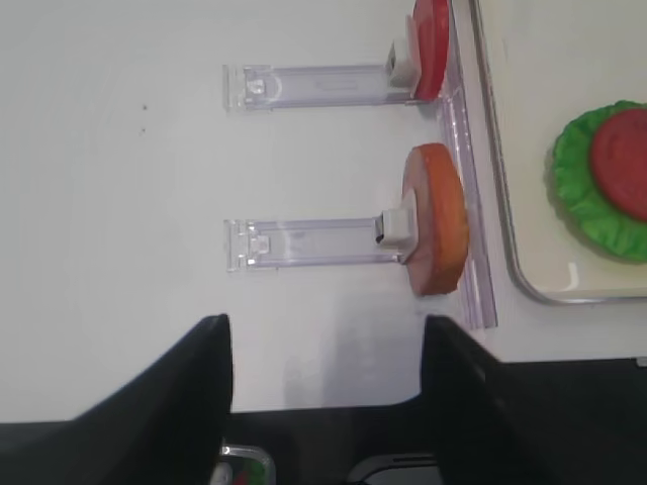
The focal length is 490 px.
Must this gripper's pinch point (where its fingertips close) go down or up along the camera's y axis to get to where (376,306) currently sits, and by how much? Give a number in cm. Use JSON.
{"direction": "down", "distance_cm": 3.3}

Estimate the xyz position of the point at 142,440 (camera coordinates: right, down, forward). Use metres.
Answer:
(-0.025, 0.030, 0.068)

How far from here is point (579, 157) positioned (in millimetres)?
357

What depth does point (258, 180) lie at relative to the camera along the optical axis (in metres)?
0.368

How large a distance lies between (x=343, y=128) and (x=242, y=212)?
0.332 feet

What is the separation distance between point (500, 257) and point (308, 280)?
0.453ft

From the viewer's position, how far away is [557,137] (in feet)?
1.261

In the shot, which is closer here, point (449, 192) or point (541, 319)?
point (449, 192)

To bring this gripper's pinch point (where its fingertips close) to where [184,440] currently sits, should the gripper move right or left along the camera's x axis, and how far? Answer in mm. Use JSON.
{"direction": "left", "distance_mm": 25}

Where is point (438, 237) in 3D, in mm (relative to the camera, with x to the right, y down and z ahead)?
(60, 9, 264)

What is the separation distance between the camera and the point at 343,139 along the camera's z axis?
1.245 ft

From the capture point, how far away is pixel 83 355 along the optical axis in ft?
1.087

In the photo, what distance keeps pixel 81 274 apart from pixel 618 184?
37.5 centimetres

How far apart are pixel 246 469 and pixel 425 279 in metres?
0.167

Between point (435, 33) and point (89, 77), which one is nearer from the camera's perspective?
point (435, 33)

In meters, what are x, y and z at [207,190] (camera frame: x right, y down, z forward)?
(-0.086, -0.022, 0.365)

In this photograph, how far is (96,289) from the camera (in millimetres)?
343

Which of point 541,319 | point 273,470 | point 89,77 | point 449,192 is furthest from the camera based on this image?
point 89,77

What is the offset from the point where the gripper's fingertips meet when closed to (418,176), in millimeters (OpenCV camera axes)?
(54, -54, 173)

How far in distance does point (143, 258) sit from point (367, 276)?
0.159 metres

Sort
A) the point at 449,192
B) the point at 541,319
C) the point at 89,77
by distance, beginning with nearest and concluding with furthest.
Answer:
the point at 449,192
the point at 541,319
the point at 89,77

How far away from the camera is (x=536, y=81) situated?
396 mm

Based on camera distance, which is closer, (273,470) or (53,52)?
(273,470)

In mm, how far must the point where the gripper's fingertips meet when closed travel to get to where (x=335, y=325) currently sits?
225

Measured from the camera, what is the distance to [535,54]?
40.2cm

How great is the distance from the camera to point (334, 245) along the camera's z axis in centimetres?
35.7

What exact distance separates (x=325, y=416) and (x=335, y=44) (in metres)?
0.280
